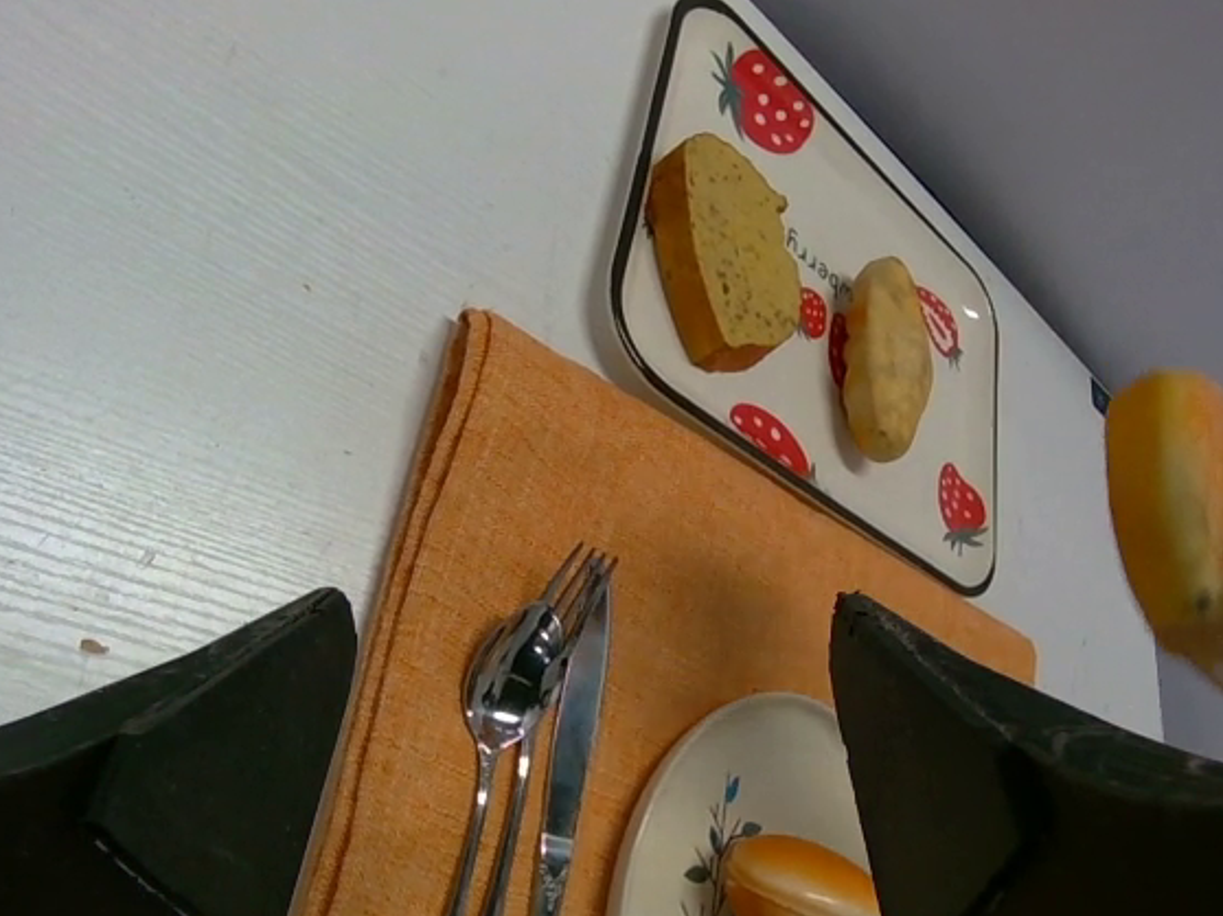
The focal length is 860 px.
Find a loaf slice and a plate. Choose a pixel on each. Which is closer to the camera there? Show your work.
Loaf slice: at (730, 281), depth ≈ 42.8 cm
Plate: at (926, 505), depth ≈ 56.2 cm
Depths: 42.8 < 56.2
Answer: loaf slice
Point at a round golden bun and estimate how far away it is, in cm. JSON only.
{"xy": [803, 901], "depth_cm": 33.1}
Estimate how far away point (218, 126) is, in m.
0.29
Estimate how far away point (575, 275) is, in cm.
39.5
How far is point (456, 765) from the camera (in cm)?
29.7
